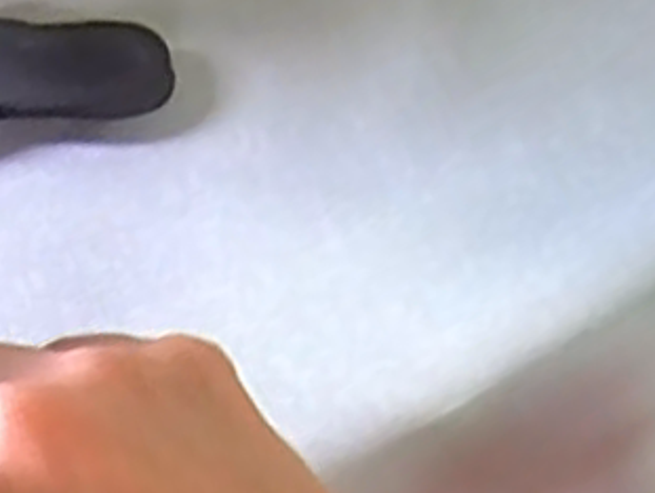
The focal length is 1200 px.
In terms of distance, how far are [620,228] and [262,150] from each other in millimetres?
133

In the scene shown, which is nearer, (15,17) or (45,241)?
(45,241)

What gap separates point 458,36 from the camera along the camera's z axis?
469mm

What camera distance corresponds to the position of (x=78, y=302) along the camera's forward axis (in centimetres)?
40.8

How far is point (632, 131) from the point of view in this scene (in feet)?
1.45

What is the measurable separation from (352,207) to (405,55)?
74mm

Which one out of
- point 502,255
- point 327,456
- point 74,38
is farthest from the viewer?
point 74,38

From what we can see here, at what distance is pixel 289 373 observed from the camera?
0.39 meters

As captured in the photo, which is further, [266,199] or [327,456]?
[266,199]

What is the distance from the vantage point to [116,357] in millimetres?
203

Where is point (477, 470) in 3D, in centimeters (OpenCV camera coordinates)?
(4.9, 7.4, 39.7)

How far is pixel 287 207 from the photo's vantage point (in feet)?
1.41

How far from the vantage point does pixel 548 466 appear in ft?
1.41

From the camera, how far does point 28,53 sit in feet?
1.51

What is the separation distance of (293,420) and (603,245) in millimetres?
124

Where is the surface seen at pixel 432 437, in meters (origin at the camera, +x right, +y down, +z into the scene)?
(0.033, 0.060, 0.381)

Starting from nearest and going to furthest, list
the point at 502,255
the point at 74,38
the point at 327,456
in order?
the point at 327,456
the point at 502,255
the point at 74,38

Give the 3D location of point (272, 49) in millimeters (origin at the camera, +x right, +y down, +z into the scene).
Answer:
(-21, -77, 471)

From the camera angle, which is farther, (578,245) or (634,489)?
(634,489)

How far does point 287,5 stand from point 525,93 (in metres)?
0.10

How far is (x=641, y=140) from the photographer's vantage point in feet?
1.44

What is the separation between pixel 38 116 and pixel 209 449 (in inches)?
10.96

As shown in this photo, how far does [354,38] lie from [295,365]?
5.72 inches
